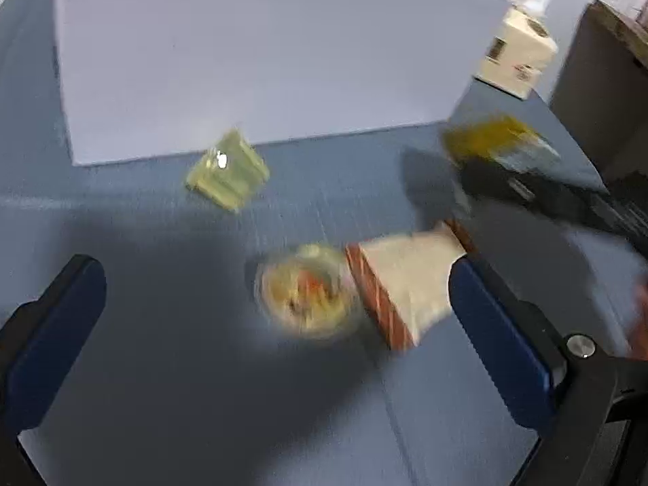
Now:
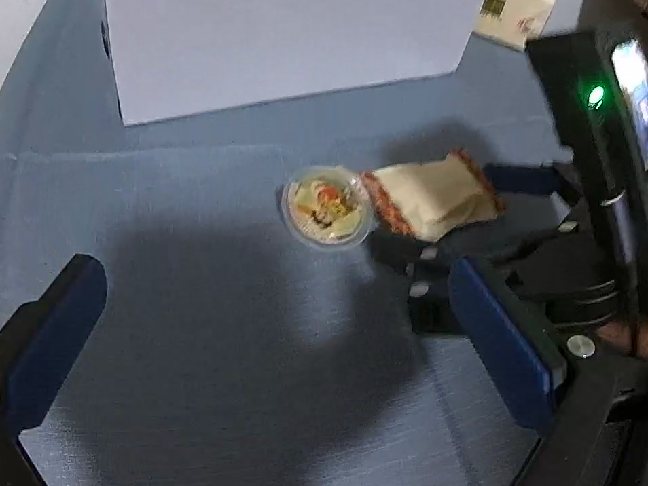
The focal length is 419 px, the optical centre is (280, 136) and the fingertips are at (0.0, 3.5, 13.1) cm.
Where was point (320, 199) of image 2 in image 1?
[299, 285]
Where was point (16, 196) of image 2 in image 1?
out of view
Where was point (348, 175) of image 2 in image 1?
[332, 258]
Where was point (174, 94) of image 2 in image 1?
[132, 132]
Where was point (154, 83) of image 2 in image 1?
[109, 120]
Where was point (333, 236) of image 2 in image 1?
[311, 327]
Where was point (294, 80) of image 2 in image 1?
[272, 124]
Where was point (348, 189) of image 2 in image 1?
[332, 277]
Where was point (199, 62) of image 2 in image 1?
[163, 99]
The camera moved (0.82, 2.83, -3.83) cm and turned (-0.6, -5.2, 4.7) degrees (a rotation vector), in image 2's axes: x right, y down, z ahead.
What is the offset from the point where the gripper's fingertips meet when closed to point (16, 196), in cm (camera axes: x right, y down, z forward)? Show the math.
Match in image 1: out of view, so can't triangulate
Depth by eye ≈ 20.7 cm
Right of the camera ≈ -15.4 cm
Down from the camera ≈ 3.5 cm
Offset = (right, down, depth) − fingertips = (-15.4, 3.5, 20.7) − (0.0, 3.5, 13.1) = (-15.4, 0.0, 7.6) cm
Would closing now pinch that exact spot? no
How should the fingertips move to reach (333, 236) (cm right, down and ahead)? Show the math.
Match in image 1: (311, 327)
Lens distortion: too large to triangulate
Depth by eye ≈ 21.1 cm
Right of the camera ≈ 2.7 cm
Down from the camera ≈ 5.2 cm
Offset = (right, down, depth) − fingertips = (2.7, 5.2, 21.1) − (0.0, 3.5, 13.1) = (2.7, 1.7, 8.0) cm
Would closing now pinch that exact spot? no
